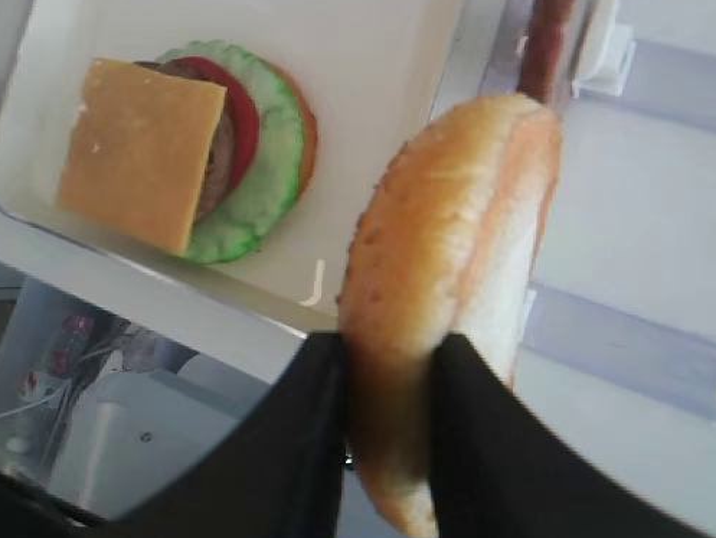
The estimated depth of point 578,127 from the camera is 13.4 in.
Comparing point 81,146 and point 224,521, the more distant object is point 81,146.
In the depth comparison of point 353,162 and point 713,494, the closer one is point 713,494.
